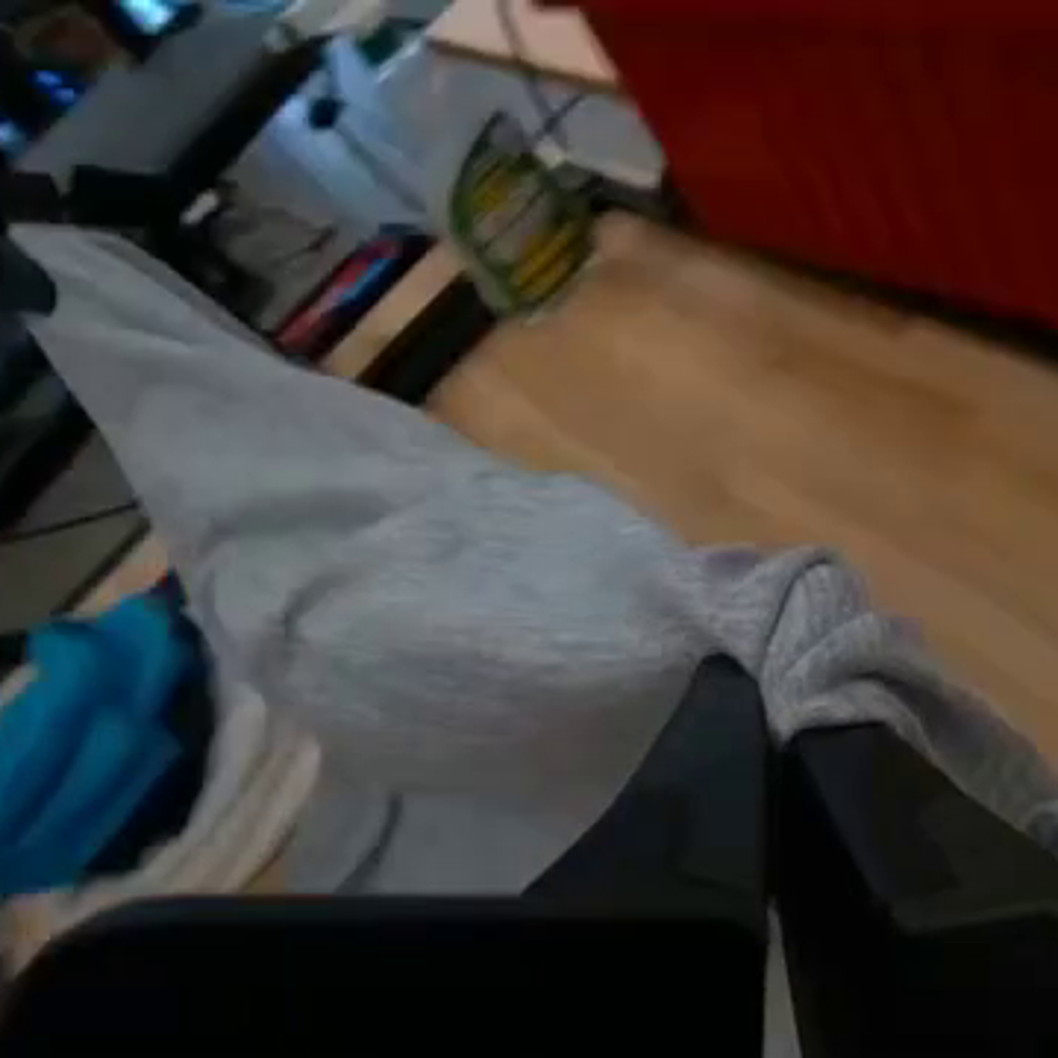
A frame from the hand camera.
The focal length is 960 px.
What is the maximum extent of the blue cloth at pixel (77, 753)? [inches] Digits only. 7.6
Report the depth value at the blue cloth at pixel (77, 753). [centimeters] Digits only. 54.9
